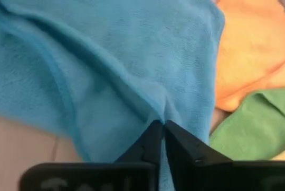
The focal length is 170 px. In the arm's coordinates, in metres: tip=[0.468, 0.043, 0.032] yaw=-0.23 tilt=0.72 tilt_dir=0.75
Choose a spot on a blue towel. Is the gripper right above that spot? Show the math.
Blue towel: pixel (161, 112)
Spot straight below the gripper: (143, 127)
Error right in the image ≈ 0.001 m
Error up in the image ≈ 0.008 m
Image right, in the arm's axes = (cos(yaw), sin(yaw)) = (cos(-0.23), sin(-0.23)) = (0.974, -0.228)
Image up, in the arm's axes = (-sin(yaw), cos(yaw)) = (0.228, 0.974)
Move = error right × image right + error up × image up = 0.001 × (0.974, -0.228) + 0.008 × (0.228, 0.974) = (0.003, 0.008) m
New position = tip + move = (0.468, 0.043) + (0.003, 0.008) = (0.471, 0.051) m
Length of the move = √(0.003² + 0.008²) = 0.009 m
Lined up (within 0.02 m)? 0.009 < 0.02, so yes
